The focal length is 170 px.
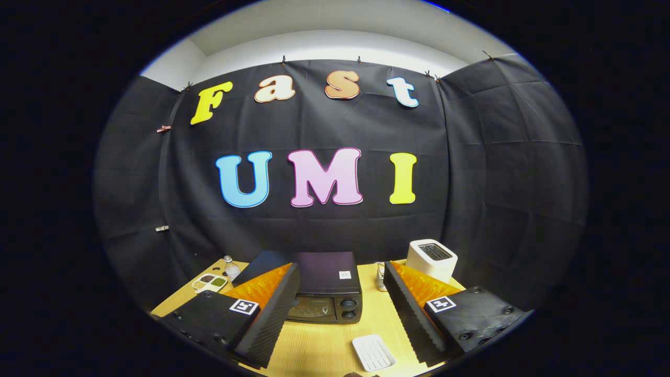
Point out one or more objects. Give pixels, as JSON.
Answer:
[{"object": "oven", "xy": [327, 293]}]

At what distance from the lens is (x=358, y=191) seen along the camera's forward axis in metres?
0.899

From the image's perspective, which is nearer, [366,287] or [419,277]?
[419,277]

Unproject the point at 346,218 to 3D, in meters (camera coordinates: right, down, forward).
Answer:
(0.032, 0.141, 0.903)

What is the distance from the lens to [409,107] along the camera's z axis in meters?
0.911

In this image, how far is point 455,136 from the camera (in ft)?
2.975

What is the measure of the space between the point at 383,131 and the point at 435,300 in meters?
0.977

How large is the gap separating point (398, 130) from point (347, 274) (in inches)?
35.55

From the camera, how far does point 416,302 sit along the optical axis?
0.242 feet

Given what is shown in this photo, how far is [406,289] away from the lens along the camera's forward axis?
9.1 cm

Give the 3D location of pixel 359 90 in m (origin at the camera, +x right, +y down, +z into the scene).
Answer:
(0.117, -0.738, 0.860)

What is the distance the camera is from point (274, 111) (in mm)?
806

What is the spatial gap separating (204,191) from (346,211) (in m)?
0.842

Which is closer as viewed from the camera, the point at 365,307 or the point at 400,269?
the point at 400,269

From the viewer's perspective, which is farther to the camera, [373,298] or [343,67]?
[343,67]

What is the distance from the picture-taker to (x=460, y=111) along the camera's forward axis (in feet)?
2.745

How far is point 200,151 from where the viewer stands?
2.464 feet

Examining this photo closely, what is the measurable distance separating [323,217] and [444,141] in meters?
0.972
